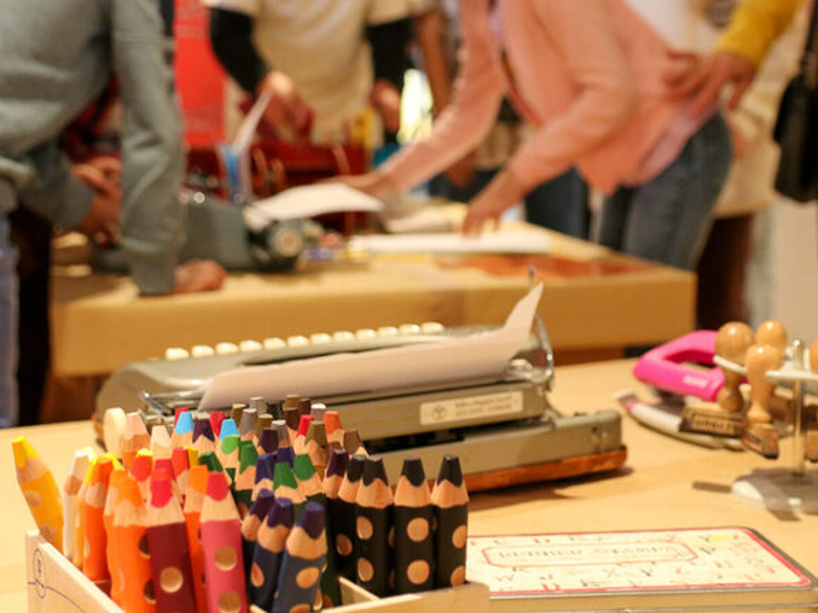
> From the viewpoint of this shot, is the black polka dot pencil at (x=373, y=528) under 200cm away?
yes
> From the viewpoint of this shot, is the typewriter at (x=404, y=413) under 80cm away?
no
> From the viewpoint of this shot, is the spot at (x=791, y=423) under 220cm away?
yes
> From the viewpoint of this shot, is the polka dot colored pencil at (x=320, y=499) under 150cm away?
yes
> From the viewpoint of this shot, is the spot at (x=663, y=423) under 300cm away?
yes
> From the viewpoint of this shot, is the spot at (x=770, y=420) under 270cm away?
yes
